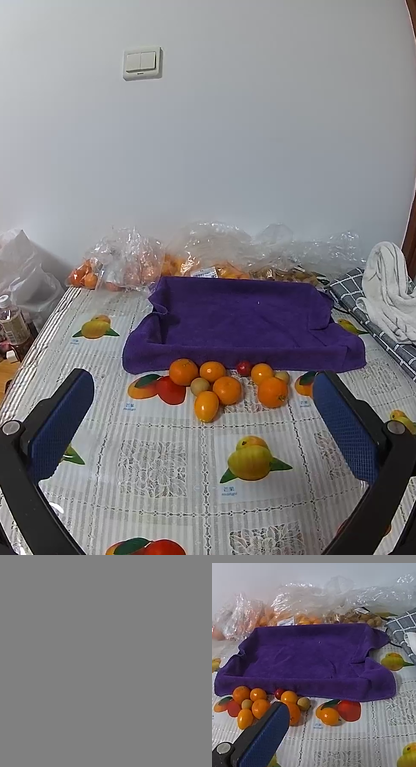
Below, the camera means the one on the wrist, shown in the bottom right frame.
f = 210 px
From where the camera sits, does the point at <359, 741> lie nearer than the point at <298, 648>? Write 1 for yes and 0 for no. Answer: 1
From where the camera sits, does the point at <222, 724> lie nearer than the point at <366, 577>? Write 1 for yes and 0 for no. Answer: 1
From where the camera sits, does the purple towel-lined tray at <310, 657> lie nearer than the point at <245, 622>? Write 1 for yes and 0 for no. Answer: 1
Measure the purple towel-lined tray at <310, 657> to the point at <376, 649>, straight line. Report lengths in cm. Answer: 16.1
How far off is the point at <271, 656> from whoever took this picture in cm? Answer: 53.4
Depth reading at the point at <376, 649> in cm? Answer: 48.6
